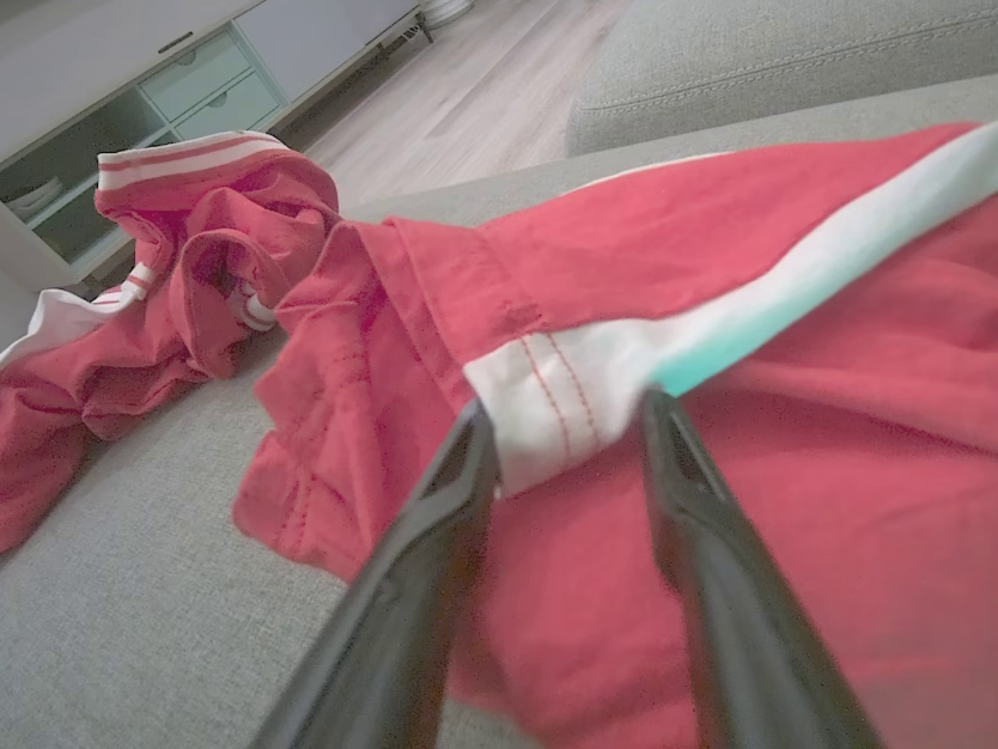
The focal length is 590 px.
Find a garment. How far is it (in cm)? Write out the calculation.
Position in the image: (224, 202)
Endpoints: (4, 550), (252, 133)
Size in the image = √((252 - 4)² + (550 - 133)²) = 485 px
Real size ≈ 24.0 cm
Depth = focal length · real size / size in the image = 590 · 24.0 / 485 = 29.2 cm
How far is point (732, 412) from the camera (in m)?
0.106
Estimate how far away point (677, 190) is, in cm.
15.6
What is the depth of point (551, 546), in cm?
10.1
